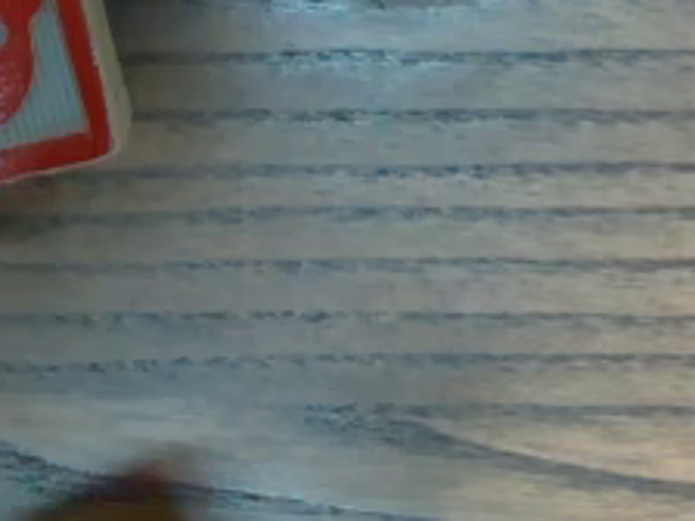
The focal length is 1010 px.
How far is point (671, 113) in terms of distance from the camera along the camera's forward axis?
5.53 inches

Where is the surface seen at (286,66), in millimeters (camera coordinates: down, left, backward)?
(-25, 8, -130)

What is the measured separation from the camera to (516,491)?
150 mm

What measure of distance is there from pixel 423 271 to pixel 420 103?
23mm

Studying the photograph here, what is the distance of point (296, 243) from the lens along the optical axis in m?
0.136

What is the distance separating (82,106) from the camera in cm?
9.8

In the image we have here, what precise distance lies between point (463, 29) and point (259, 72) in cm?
2.8

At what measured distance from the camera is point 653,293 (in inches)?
5.76

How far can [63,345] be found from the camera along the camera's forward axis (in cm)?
13.4

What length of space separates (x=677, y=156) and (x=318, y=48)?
5.3 centimetres

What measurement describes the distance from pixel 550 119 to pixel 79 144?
0.067 m

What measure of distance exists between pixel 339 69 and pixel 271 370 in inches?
1.66

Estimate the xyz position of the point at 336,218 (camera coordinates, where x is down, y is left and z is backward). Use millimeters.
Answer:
(-6, 2, -136)

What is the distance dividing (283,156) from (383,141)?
0.53 inches

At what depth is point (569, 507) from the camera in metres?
0.153

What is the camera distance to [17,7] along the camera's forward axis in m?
0.095

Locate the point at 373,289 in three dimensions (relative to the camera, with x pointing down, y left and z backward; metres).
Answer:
(0.004, -0.004, -0.139)

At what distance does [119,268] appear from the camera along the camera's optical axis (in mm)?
133
